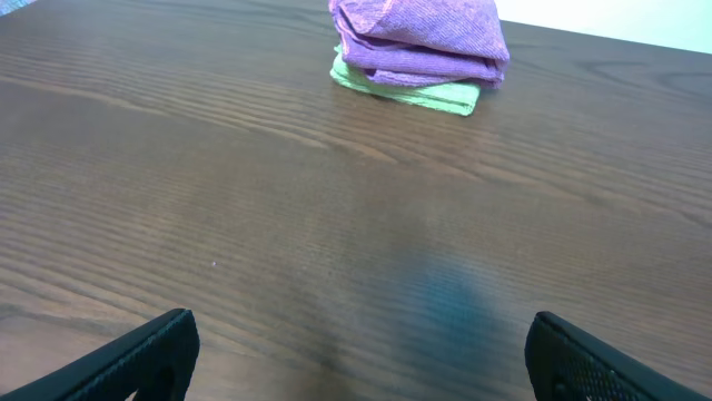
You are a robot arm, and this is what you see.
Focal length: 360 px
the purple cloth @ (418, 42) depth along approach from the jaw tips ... 27.3 centimetres
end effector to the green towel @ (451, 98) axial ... 29.2 centimetres
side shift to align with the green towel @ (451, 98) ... right: 9.0 centimetres
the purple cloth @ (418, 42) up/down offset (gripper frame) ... up: 5.8 centimetres
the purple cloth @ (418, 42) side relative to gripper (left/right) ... right
